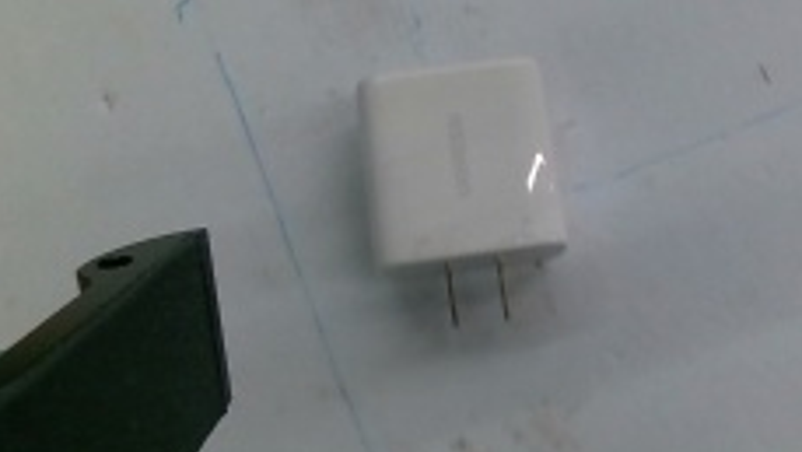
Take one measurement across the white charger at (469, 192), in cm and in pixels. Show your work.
True size ~ 4.5 cm
Opposite edges: (368, 207), (555, 180)
Size in pixels = sqrt((555 - 368)**2 + (207 - 180)**2) = 189 px
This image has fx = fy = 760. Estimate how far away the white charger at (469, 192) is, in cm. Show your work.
Distance = focal length * true size / size in pixels = 760 * 4.5 / 189 = 18.1 cm
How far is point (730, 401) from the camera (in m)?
0.200
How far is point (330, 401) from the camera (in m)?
0.195
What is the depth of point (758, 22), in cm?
22.3
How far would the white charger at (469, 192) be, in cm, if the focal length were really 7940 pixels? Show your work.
Distance = focal length * true size / size in pixels = 7940 * 4.5 / 189 = 189.0 cm
